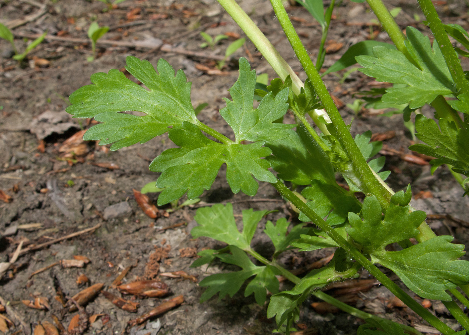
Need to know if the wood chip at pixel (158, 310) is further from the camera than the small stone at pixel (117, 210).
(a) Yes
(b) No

b

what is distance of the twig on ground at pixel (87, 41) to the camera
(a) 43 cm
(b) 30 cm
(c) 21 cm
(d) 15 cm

b

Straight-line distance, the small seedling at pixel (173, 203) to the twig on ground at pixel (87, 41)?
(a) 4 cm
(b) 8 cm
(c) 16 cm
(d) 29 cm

c

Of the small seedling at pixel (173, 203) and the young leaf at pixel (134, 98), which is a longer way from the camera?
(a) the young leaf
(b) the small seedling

b

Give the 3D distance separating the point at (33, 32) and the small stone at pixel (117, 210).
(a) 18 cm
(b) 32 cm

a

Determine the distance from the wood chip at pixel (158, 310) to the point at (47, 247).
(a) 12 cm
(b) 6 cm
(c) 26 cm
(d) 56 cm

b

